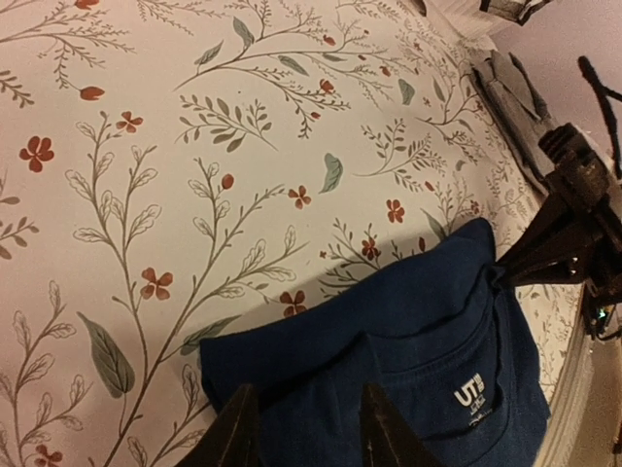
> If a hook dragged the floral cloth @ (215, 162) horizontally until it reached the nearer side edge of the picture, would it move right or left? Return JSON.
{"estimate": "left"}
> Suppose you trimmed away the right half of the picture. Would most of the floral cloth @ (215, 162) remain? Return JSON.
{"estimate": "yes"}
